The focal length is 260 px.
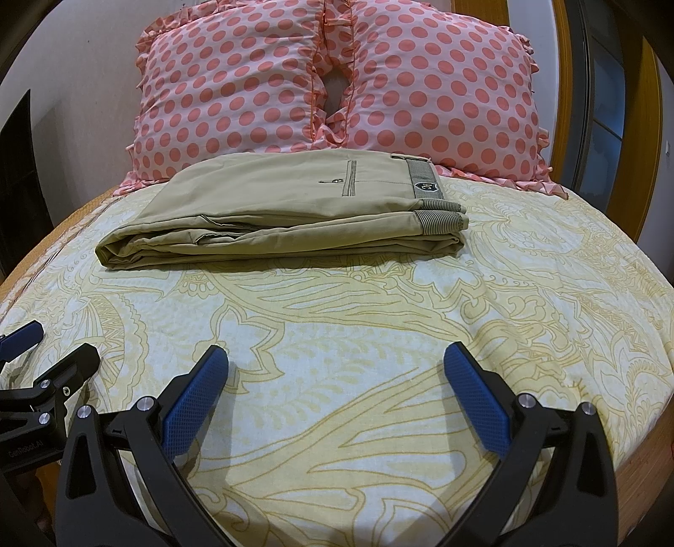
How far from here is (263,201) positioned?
0.216 m

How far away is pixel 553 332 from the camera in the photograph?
0.108 metres

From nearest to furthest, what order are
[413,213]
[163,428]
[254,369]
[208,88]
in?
1. [163,428]
2. [254,369]
3. [413,213]
4. [208,88]

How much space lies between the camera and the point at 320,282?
0.159 m

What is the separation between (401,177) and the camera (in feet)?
0.871

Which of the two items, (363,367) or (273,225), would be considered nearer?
(363,367)

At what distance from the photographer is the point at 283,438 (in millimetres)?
84

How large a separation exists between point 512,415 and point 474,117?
1.413 feet

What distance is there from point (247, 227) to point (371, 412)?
0.453 ft

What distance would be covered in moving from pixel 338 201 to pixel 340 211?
0.034ft

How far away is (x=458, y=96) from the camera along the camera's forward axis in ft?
1.014

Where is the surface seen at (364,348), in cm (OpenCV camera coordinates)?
(1.3, 3.5, 11.9)

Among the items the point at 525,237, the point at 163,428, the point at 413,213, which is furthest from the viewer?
the point at 525,237

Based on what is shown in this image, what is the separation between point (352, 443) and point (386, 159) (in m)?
0.307

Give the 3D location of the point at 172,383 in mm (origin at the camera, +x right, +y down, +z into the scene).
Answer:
(-59, 39, 74)

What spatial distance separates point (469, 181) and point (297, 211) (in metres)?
0.310

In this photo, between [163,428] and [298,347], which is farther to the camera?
[298,347]

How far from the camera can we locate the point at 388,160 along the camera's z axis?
0.970ft

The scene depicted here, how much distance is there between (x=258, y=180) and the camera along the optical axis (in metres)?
0.268

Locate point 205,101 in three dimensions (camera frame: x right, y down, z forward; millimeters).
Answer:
(-240, -318, 352)

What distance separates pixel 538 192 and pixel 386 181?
326mm

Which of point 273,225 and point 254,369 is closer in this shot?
point 254,369

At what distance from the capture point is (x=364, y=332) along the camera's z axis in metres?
0.127
